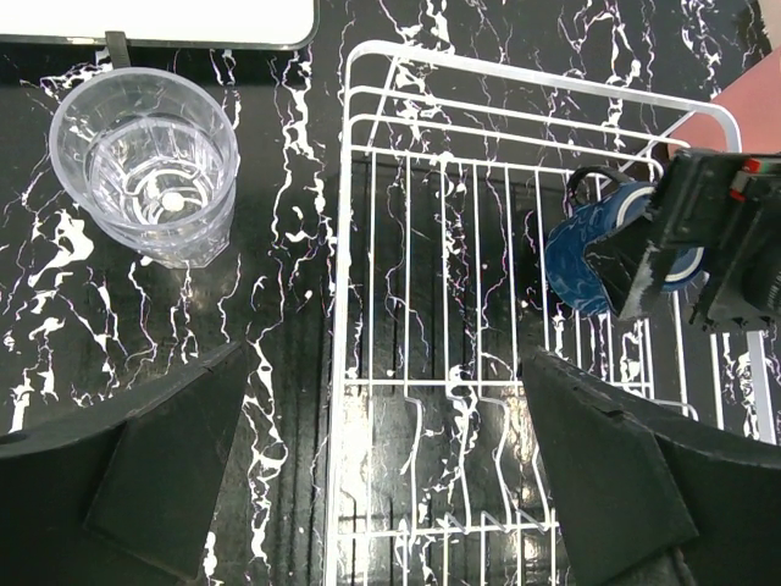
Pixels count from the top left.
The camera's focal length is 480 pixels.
Q1. What sign is the dark navy mug's horizontal offset from centre if leftward counts as positive, positive or negative?
A1. negative

Q2. Relative to the dark navy mug, is a rightward gripper move in the camera view a move toward or away from it?
A2. toward

Q3. Suppose a robot drags the whiteboard at (239, 23) a little to the right. Relative to the image, is that away from the centre or toward the centre?
A3. toward the centre

